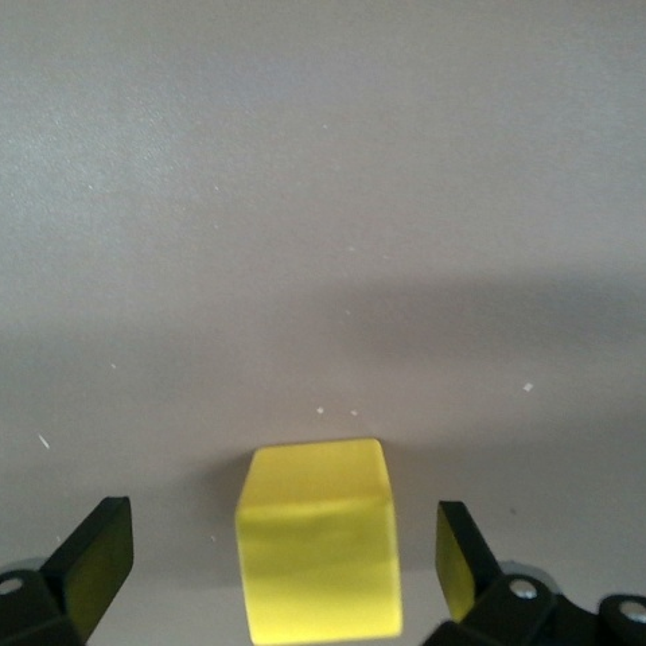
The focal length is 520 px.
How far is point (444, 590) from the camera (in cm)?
13.9
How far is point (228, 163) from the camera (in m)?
0.187
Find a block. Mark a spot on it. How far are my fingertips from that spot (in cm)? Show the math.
Where the fingertips would meet: at (289, 514), depth ≈ 16.4 cm
Block: at (322, 540), depth ≈ 16.1 cm
Forward = object depth - fingertip depth = 16.1 - 16.4 = -0.3 cm
Right of the fingertips ≈ 1.0 cm
Down from the fingertips ≈ 0.7 cm
Straight-line distance = √(forward² + right² + down²) = √((-0.3)² + 1.0² + 0.7²) = 1.3 cm
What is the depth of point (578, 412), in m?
0.203
